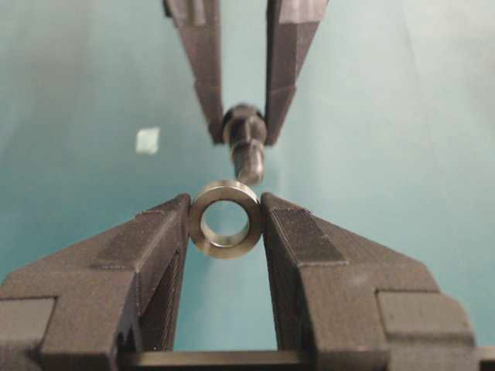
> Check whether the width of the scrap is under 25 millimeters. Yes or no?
yes
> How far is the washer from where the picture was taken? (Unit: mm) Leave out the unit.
274
